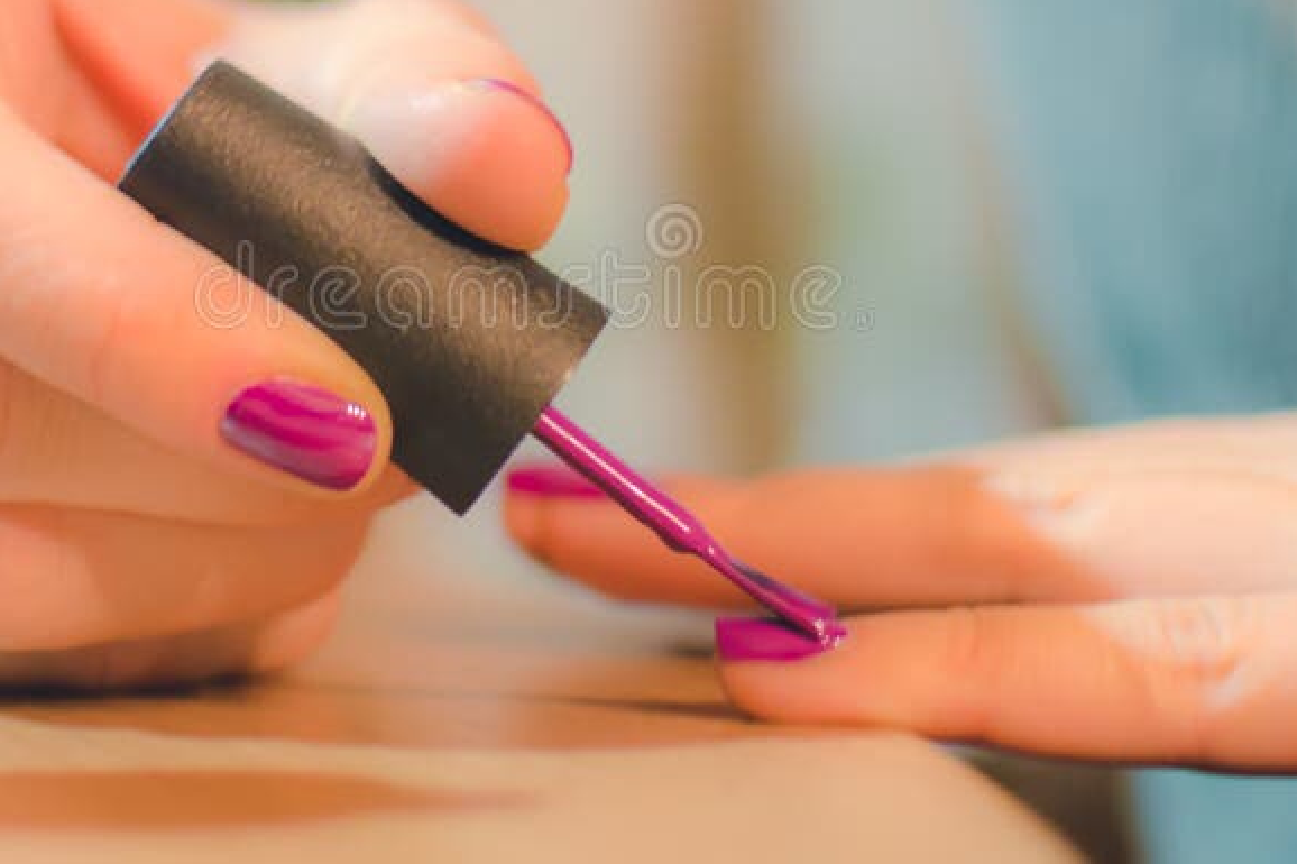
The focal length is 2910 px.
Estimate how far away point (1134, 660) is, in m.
0.264
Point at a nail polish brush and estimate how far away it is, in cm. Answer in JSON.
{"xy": [409, 304], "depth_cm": 23.4}
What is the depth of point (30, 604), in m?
0.263
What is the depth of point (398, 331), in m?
0.234
